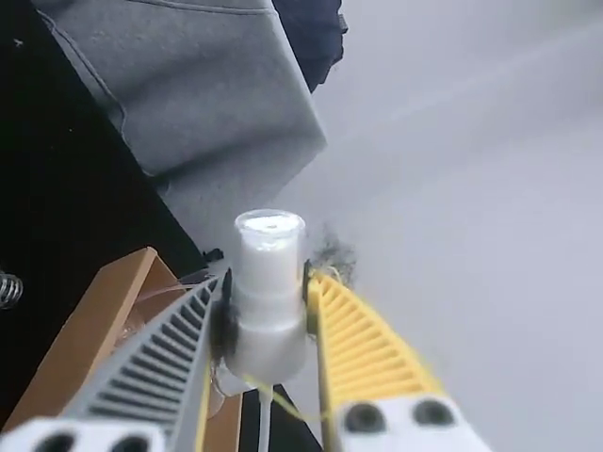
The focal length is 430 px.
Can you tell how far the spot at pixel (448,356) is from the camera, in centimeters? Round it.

approximately 93 centimeters

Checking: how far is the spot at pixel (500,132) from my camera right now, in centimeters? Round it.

approximately 112 centimeters

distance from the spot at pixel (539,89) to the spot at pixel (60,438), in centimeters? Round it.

approximately 127 centimeters

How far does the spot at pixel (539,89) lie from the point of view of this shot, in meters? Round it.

approximately 1.09 meters

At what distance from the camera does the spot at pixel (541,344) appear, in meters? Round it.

approximately 0.85 meters

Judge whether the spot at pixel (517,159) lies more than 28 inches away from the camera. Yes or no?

yes

